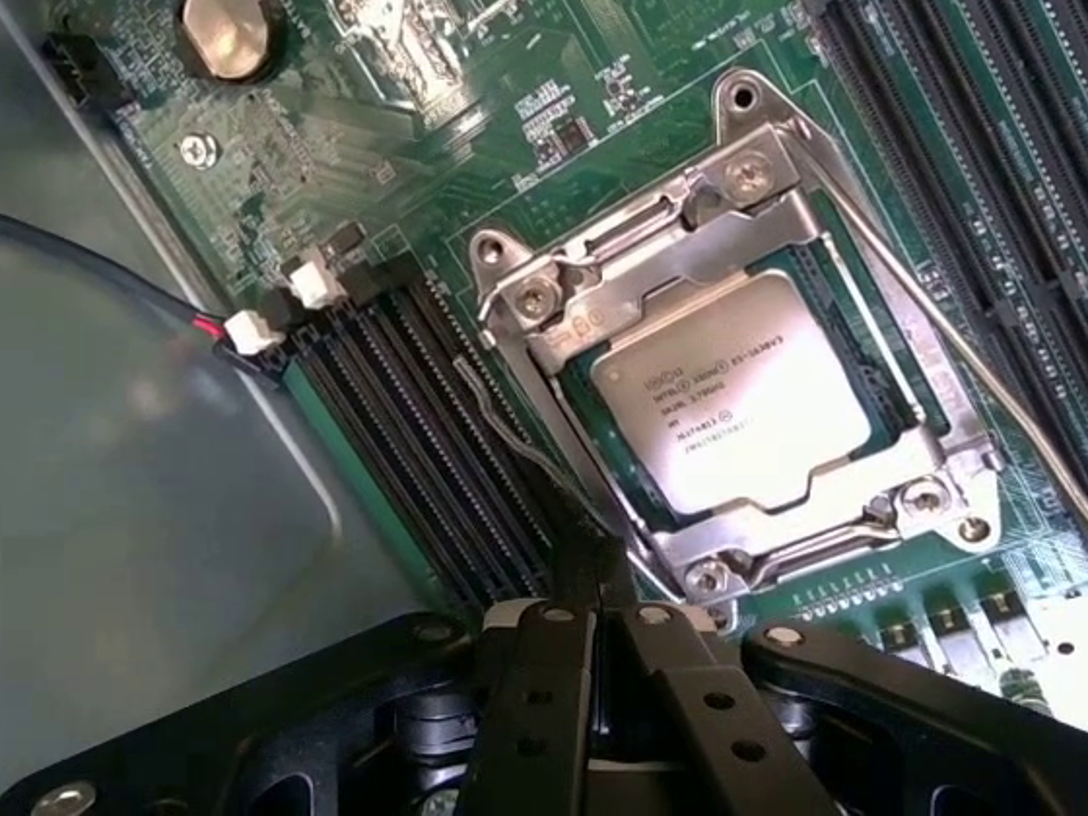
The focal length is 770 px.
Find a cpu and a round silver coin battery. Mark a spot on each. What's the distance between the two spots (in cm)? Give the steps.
Cpu: pixel (737, 389), depth: about 14.7 cm
Round silver coin battery: pixel (230, 26), depth: about 15.4 cm
Offset across the image: about 12.5 cm
Depth offset = 15.4 - 14.7 = 0.7 cm
Distance = sqrt(offset across the image^2 + depth offset^2) = sqrt(12.5^2 + 0.7^2) = 12.5 cm
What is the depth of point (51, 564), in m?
0.12
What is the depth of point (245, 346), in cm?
16.1
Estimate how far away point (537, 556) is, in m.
0.18
